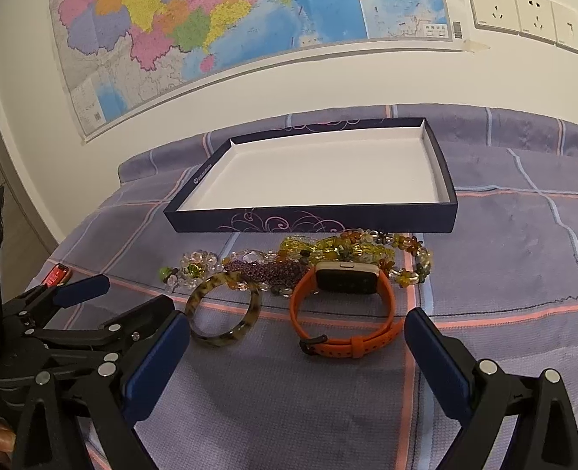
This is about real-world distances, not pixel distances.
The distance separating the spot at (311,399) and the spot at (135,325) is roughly 105 mm.
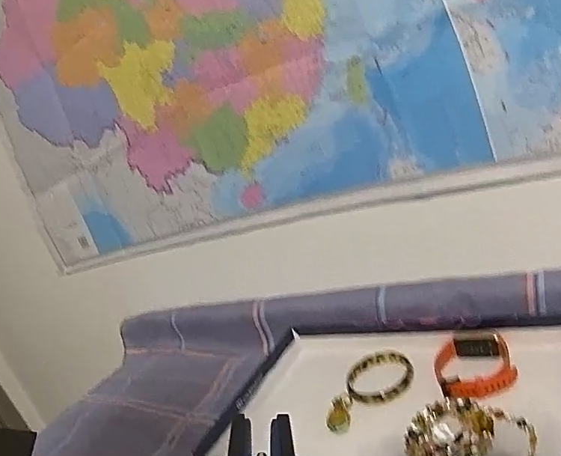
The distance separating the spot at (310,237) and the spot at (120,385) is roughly 332 mm.
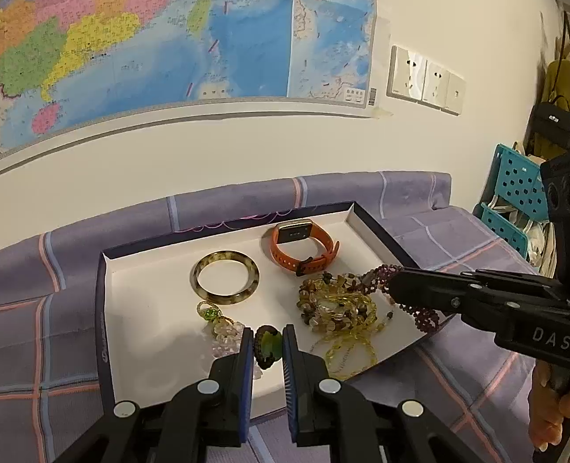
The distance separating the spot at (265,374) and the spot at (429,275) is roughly 136 mm.
